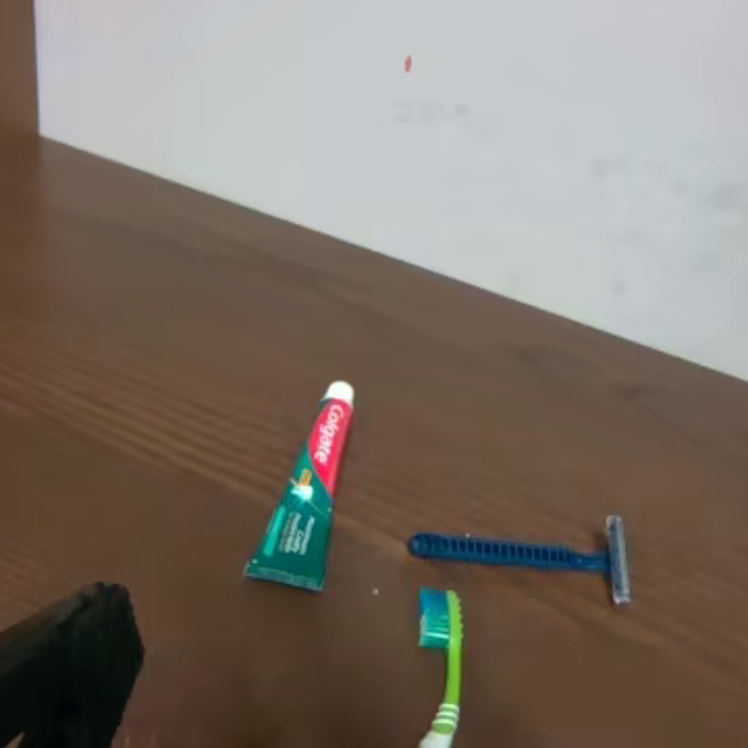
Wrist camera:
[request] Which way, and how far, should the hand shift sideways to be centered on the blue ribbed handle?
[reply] 1.3 centimeters to the right
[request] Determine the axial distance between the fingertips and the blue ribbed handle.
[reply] 19.3 centimeters
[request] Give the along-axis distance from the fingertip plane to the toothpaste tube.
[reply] 15.9 centimeters
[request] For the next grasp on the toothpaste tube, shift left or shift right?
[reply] left
